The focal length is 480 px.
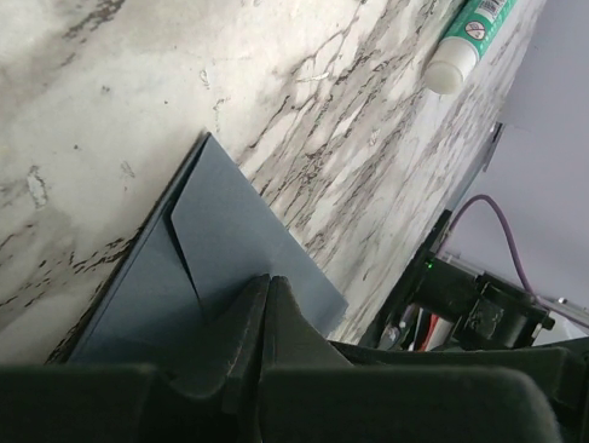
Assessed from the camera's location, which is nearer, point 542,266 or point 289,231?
point 289,231

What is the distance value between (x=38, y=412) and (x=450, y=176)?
49.0 centimetres

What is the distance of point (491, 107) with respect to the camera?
543mm

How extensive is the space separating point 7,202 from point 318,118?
0.301 feet

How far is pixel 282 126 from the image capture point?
11.9 centimetres

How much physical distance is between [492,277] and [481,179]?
0.329 metres

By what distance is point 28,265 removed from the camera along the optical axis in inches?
2.71

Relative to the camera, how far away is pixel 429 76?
0.210m

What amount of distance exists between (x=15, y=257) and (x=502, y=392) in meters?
0.064

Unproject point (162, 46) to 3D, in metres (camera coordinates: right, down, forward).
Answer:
(-0.020, -0.027, 0.073)

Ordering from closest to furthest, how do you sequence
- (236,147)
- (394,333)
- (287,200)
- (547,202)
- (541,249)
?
(236,147)
(287,200)
(394,333)
(547,202)
(541,249)

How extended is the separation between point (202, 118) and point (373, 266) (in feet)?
0.821

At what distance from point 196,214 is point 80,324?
0.104 feet

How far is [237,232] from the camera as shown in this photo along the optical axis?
0.122m

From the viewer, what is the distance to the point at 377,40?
0.150 meters

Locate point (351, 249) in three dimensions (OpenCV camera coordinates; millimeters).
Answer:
(29, 15, 247)

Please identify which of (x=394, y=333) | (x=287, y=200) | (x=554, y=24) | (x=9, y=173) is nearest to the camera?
(x=9, y=173)

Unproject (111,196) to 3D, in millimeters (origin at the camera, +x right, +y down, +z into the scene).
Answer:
(-30, -4, 78)

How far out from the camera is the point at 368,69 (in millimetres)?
154

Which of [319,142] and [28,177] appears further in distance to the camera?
[319,142]

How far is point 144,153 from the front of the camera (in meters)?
0.080

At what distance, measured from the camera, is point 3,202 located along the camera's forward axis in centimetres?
6.1
